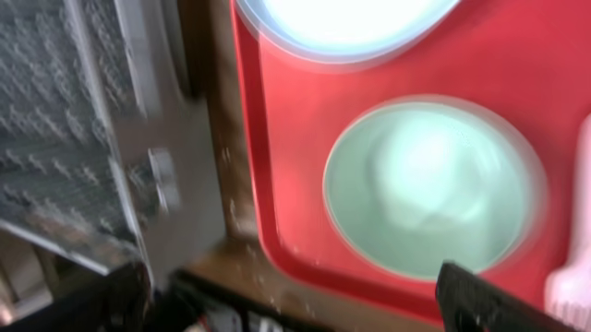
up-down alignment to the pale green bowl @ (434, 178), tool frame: down 1.1in
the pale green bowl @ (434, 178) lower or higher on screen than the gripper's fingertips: higher
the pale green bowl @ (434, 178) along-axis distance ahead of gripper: 4.8in
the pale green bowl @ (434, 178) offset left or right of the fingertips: right 4.0in
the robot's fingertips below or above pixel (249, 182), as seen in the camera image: below
